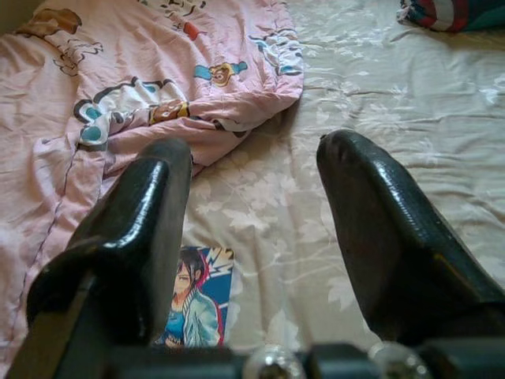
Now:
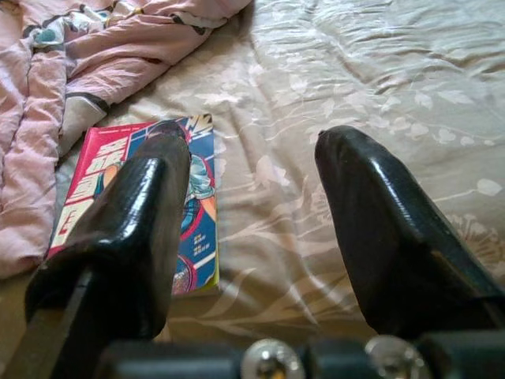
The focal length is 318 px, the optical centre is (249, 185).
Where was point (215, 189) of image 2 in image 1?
hidden
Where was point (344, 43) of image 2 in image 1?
hidden
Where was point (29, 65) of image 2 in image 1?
[70, 163]
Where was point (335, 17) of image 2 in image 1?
[379, 129]
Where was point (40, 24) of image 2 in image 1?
[92, 98]
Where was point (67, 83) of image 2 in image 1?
[102, 181]
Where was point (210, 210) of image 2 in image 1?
out of view
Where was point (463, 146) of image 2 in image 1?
hidden
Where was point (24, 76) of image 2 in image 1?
[63, 176]
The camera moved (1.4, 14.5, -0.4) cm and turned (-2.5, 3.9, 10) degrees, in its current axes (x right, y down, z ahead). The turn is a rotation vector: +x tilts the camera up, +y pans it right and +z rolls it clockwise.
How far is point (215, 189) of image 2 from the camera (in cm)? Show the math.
In image 1: hidden, so can't triangulate
Depth ≈ 31.3 cm
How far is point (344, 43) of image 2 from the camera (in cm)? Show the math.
In image 1: hidden, so can't triangulate
Depth ≈ 50.8 cm
